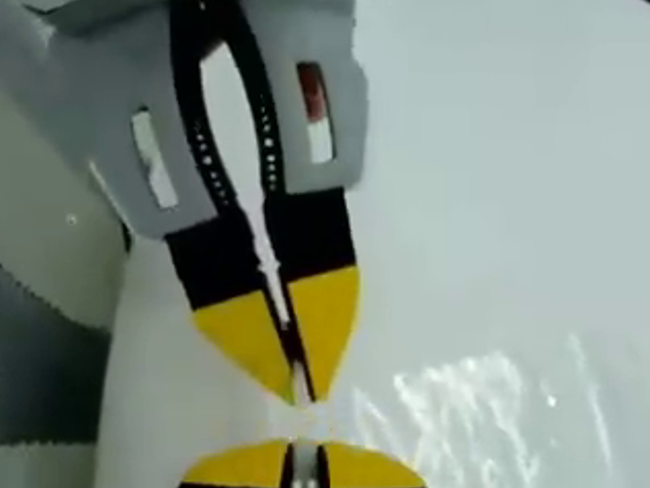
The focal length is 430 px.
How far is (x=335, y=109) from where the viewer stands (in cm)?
11.4

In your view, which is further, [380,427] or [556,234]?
[556,234]

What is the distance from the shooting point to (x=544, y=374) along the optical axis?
7.67 inches

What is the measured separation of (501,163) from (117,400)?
291 mm

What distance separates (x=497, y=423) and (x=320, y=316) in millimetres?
113

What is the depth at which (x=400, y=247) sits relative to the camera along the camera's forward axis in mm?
245

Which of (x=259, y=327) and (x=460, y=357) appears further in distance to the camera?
(x=460, y=357)

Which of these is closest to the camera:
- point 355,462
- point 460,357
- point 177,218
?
point 355,462

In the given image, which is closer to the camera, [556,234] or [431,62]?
[556,234]

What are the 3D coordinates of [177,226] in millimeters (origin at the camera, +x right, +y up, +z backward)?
(-43, 5, -122)

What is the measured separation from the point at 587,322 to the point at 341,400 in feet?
0.48

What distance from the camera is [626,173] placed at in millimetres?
305

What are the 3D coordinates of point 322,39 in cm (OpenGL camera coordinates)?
(0.0, 5.4, -10.6)

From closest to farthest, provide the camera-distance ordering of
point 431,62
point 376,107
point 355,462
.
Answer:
point 355,462
point 376,107
point 431,62

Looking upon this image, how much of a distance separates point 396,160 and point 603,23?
2.157 feet

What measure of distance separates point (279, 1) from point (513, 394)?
0.19 m

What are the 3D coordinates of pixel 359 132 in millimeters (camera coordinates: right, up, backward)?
(10, 31, -118)

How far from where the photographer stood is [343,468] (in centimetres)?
9.5

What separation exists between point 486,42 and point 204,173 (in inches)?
18.19

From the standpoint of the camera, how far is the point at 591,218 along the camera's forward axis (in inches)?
10.55

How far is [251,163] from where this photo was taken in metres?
0.29

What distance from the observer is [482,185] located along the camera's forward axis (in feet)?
0.93

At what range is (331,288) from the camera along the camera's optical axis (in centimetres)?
13.1
